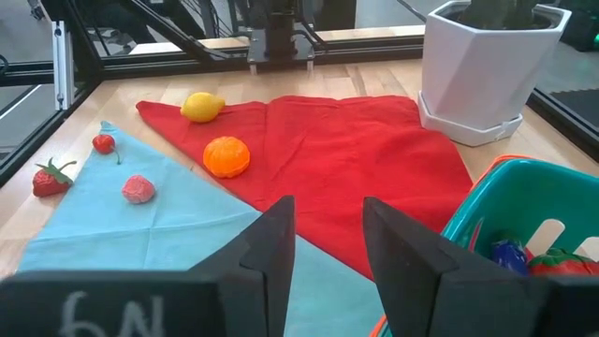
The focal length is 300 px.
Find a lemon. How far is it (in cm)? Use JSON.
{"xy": [200, 109], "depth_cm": 42.6}
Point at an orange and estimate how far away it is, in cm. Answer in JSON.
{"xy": [226, 151], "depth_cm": 34.8}
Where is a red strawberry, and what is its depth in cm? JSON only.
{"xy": [52, 183], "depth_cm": 34.0}
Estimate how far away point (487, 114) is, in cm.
35.6
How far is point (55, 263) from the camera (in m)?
0.28
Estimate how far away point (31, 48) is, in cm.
314.8
